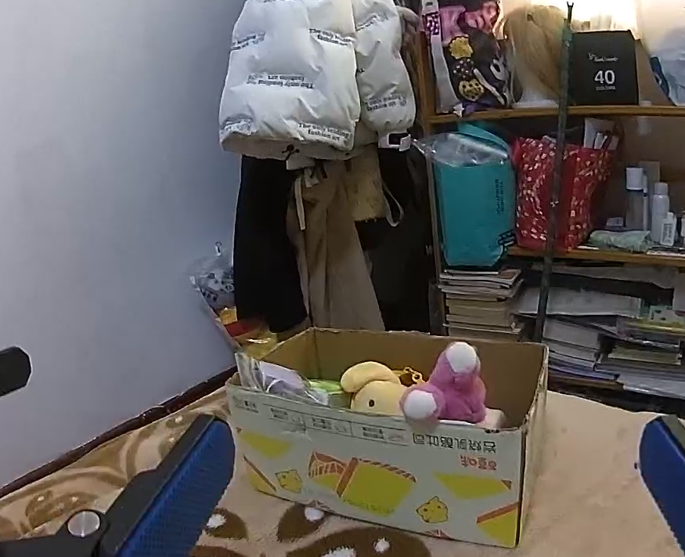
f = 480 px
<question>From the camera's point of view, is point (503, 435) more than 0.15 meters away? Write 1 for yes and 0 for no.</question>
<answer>1</answer>
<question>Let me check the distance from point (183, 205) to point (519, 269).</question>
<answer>Approximately 0.921 meters</answer>
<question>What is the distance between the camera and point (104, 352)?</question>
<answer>Approximately 1.203 meters</answer>
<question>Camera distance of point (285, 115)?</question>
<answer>Approximately 0.888 meters</answer>
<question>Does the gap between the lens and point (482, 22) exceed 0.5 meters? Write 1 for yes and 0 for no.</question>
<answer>1</answer>
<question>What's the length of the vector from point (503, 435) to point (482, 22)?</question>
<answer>Approximately 0.998 meters</answer>
